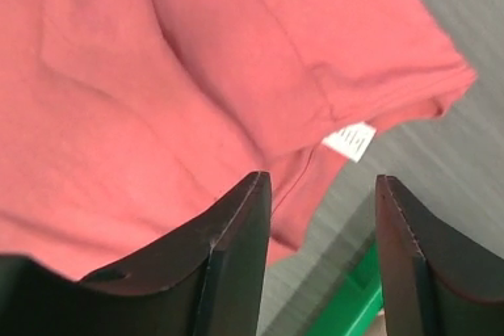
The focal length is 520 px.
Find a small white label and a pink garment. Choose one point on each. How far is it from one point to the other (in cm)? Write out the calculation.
Small white label: pixel (349, 141), depth ≈ 36.6 cm
Pink garment: pixel (158, 0), depth ≈ 31.8 cm
Gap in the image plane ≈ 15.0 cm
Depth gap = 36.6 − 31.8 = 4.8 cm
Total distance = √(gap in the image plane² + depth gap²) = √(15.0² + 4.8²) = 15.7 cm
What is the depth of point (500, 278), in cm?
7.3
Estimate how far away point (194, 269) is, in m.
0.077
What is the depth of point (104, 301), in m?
0.044
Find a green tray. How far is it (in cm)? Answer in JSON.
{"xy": [341, 324], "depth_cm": 33.0}
